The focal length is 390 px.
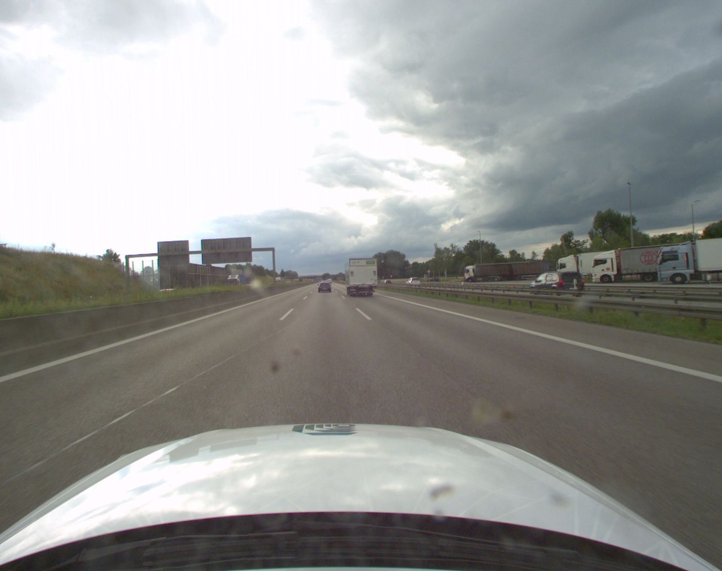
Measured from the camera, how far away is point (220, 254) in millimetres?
64216

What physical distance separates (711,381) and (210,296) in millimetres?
19329

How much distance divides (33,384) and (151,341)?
4200 millimetres

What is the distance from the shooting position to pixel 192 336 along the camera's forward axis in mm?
10447

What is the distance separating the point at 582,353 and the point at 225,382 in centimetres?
679

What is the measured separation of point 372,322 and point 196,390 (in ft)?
30.0

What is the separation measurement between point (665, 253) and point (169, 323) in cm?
4543

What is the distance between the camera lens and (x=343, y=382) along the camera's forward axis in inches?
225

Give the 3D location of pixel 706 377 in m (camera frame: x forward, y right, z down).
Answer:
(6.18, 4.89, 1.29)

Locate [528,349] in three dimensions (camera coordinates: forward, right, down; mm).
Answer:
(8387, 3361, 1281)

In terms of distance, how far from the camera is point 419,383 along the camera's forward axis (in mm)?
5824

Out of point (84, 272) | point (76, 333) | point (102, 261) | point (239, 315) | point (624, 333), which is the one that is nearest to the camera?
point (76, 333)

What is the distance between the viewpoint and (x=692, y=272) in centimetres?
3966

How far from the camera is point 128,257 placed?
61819mm

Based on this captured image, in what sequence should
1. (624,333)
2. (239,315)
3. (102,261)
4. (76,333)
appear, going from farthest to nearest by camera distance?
1. (102,261)
2. (239,315)
3. (624,333)
4. (76,333)

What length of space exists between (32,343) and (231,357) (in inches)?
167

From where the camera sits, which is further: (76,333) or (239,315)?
(239,315)

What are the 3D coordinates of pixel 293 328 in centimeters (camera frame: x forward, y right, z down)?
(1213, -222, 135)

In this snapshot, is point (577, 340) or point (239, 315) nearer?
point (577, 340)

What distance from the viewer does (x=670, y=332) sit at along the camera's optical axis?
10567 mm

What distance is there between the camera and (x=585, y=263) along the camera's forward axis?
5815 cm

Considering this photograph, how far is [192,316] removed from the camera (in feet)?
55.0

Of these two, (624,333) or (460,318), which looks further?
(460,318)
